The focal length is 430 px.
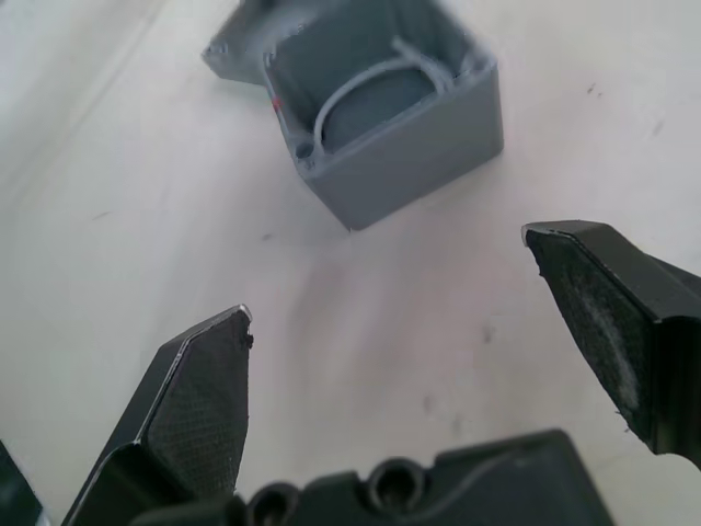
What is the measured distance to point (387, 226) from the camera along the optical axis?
16.3cm

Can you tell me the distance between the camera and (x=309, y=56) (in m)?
0.17

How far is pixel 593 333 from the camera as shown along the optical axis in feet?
0.26

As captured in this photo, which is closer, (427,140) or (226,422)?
(226,422)

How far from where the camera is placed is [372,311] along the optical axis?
0.15 metres

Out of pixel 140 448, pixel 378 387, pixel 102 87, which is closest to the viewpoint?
pixel 140 448

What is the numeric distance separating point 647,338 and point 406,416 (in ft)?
0.27

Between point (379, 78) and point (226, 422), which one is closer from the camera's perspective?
point (226, 422)

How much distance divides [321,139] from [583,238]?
0.11 m

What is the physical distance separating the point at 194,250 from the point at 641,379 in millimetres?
162

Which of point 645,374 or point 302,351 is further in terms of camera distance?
point 302,351

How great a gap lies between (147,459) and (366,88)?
6.15 inches

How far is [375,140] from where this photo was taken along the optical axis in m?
0.13

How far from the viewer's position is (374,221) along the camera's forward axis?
16.4cm

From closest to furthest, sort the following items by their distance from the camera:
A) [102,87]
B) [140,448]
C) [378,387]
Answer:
[140,448]
[378,387]
[102,87]

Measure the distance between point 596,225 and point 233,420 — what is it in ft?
0.26

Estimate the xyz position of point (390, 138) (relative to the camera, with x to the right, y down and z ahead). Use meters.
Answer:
(0.012, -0.037, 0.132)

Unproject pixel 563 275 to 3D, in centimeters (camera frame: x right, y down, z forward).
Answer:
(4.2, 0.3, 8.6)

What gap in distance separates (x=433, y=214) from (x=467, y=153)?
24mm

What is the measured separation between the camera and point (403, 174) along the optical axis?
0.489 feet

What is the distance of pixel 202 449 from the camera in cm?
7.3

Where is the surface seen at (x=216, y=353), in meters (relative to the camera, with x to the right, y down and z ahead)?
(-0.028, 0.019, 0.088)

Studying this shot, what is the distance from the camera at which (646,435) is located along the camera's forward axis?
6.8cm
